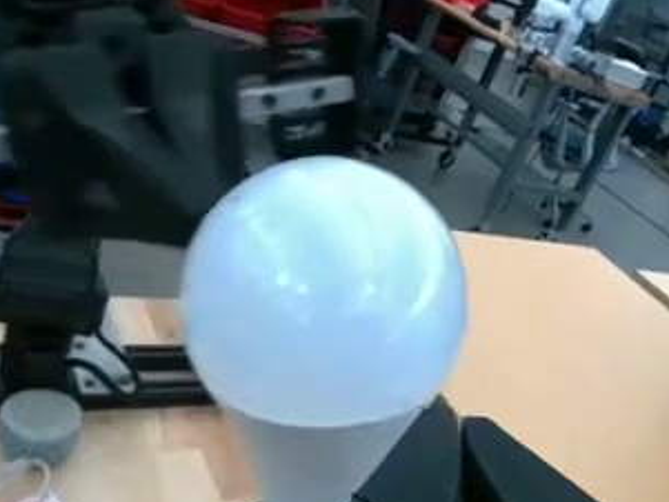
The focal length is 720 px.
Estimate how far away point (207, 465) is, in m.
0.653
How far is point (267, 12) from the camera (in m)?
3.301
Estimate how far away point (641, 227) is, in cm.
461.3
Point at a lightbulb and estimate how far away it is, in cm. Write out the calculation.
Position in the image: (325, 274)
Endpoints: (231, 416), (415, 190)
Span in pixels = √((415 - 231)² + (416 - 190)²) = 291 px
Actual span ≈ 5.5 cm
Depth = focal length · actual span / span in pixels = 720 · 5.5 / 291 = 13.6 cm
